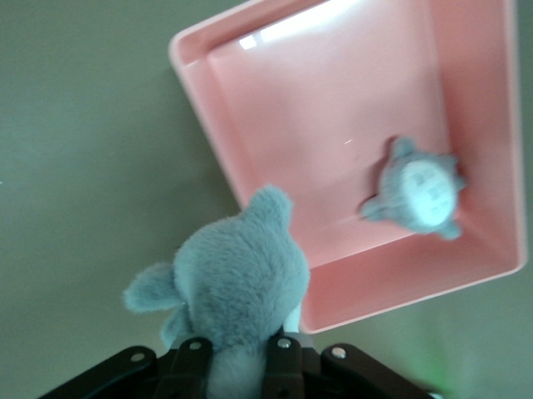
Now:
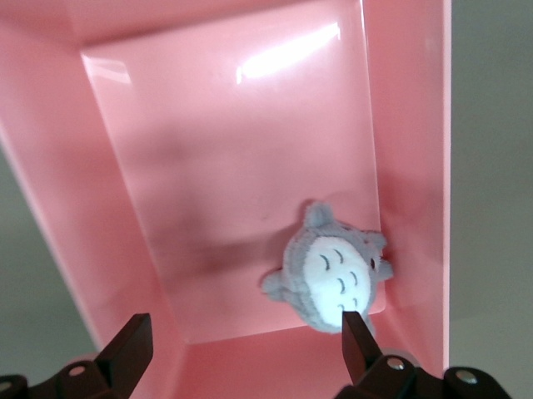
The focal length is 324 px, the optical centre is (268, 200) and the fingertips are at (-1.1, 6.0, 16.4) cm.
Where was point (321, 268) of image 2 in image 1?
[414, 184]
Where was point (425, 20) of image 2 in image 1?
out of view
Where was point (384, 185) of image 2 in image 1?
[452, 114]
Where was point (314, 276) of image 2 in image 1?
[410, 191]
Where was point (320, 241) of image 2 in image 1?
[410, 165]
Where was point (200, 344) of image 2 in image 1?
[317, 267]
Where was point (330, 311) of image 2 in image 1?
[425, 215]
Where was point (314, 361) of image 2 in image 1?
[409, 262]
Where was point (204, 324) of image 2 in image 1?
[317, 252]
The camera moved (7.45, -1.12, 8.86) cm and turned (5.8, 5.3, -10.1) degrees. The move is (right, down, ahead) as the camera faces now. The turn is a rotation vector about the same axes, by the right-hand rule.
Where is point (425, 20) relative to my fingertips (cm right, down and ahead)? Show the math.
Match in image 1: out of view, so can't triangulate
Depth by eye ≈ 17.4 cm
Right of the camera ≈ 8.5 cm
Down from the camera ≈ -9.9 cm
Offset = (right, down, depth) − fingertips = (8.5, -9.9, 17.4) − (-1.1, 6.0, 16.4) = (9.6, -15.9, 1.0) cm
Between the fingers? no
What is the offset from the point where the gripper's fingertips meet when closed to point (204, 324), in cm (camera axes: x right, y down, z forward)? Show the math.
Match in image 1: (317, 252)
Lens distortion: small
Without the rotation = (317, 252) rotated by (-5.8, -5.3, 10.1) degrees = (275, 291)
Parallax in x = 275 − 204 = 71 px
Pixels from centre = 275 − 268 = 7 px
Depth = (focal length × move right − pixels from centre × move ahead) ÷ parallax = (324 × 7.45 − 7 × 8.86) ÷ 71 = (2413.8 − 62.02) ÷ 71 = 2351.78 ÷ 71 = 33.1 cm
Right of the camera = (x − centre x) × depth ÷ focal length = (204 − 268) × 33.1 ÷ 324 = -6.5 cm
Down from the camera = (y − centre y) × depth ÷ focal length = (324 − 200) × 33.1 ÷ 324 = 12.7 cm
Offset = (right, down, depth) − fingertips = (-6.5, 12.7, 33.1) − (-1.1, 6.0, 16.4) = (-5.4, 6.7, 16.7) cm
Between the fingers? no
